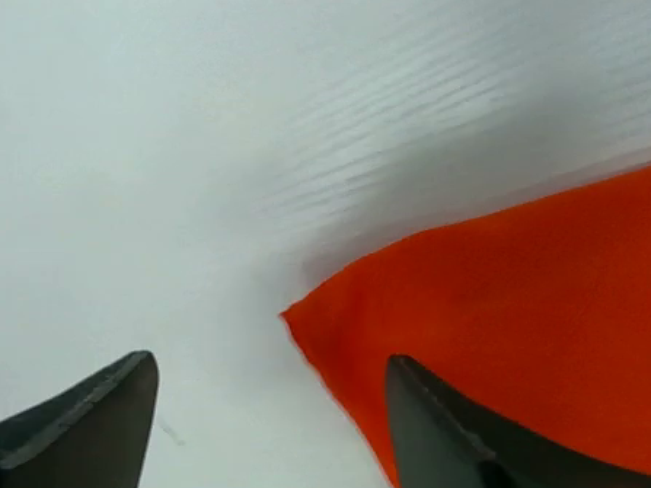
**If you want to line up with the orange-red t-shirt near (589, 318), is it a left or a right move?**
That's right.

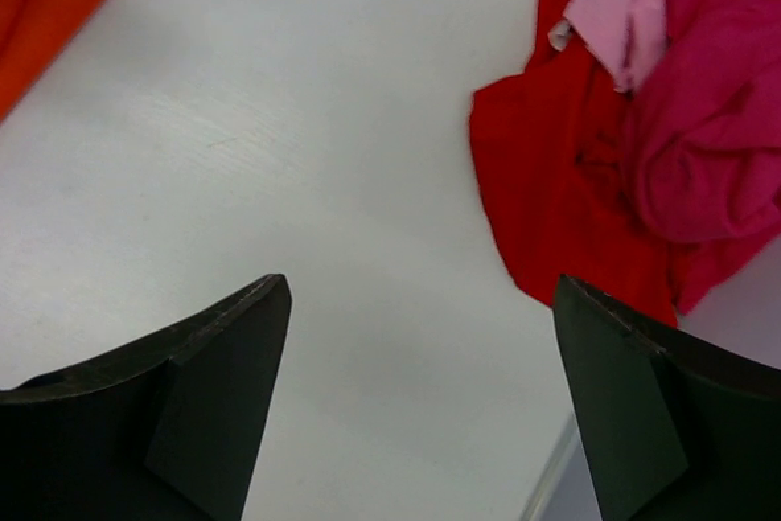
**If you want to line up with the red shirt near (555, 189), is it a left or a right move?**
That's right.

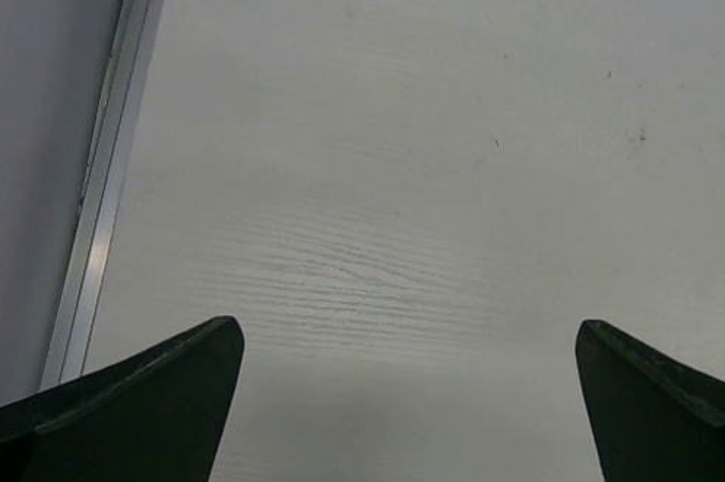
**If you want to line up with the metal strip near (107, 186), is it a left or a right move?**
That's left.

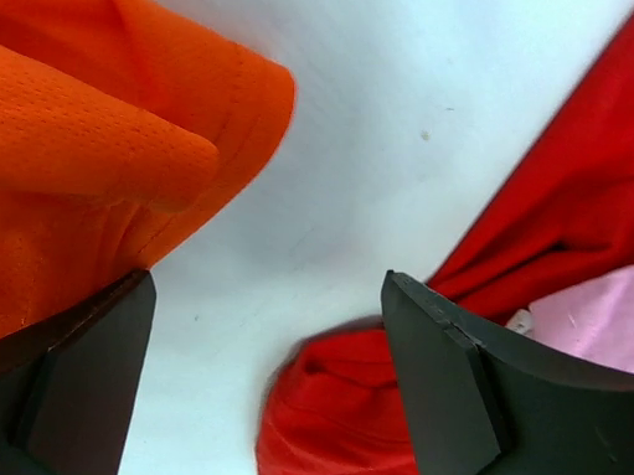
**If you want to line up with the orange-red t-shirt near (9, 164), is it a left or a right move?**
That's left.

